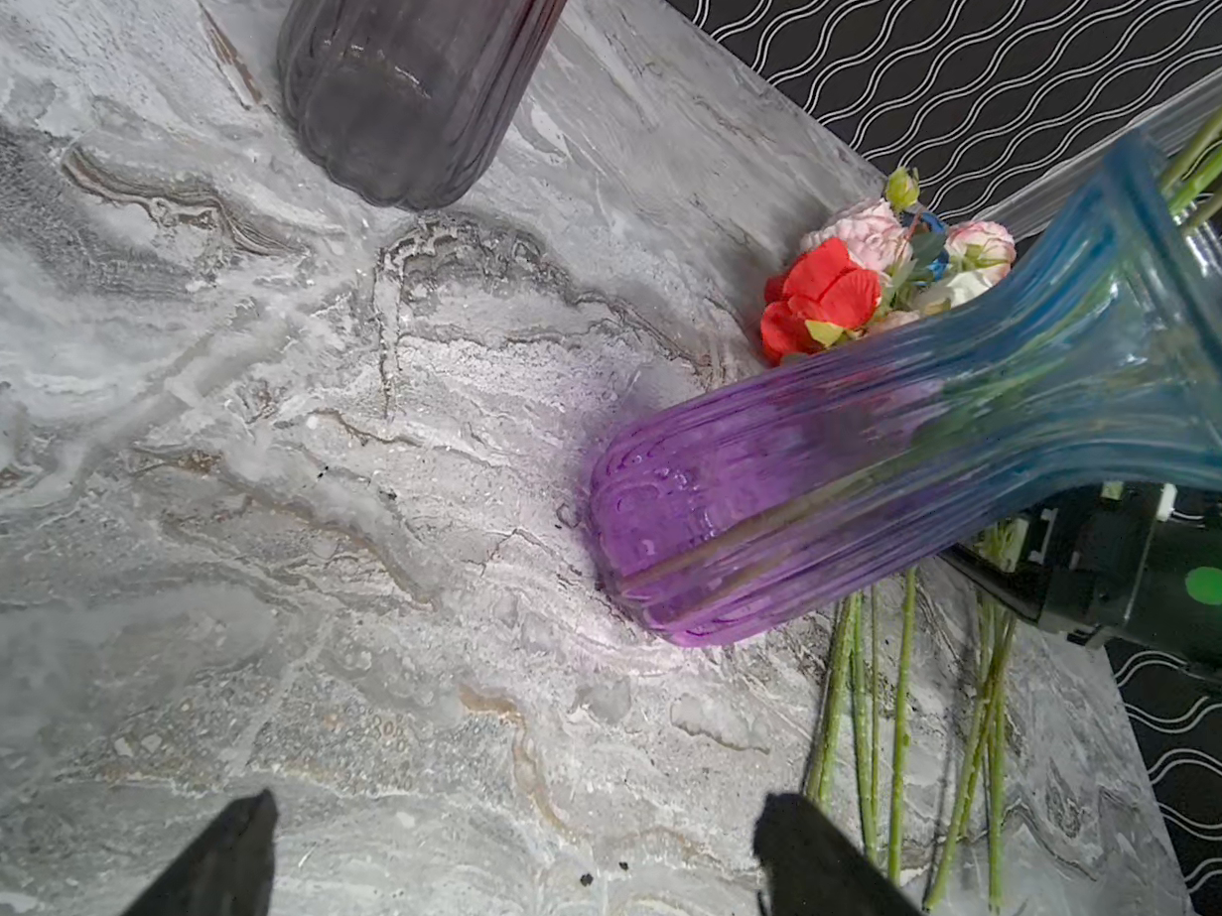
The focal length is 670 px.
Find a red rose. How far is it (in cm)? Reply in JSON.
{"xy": [826, 295], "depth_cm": 42.3}
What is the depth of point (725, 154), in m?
0.54
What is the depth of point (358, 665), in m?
0.24
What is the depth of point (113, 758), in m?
0.19
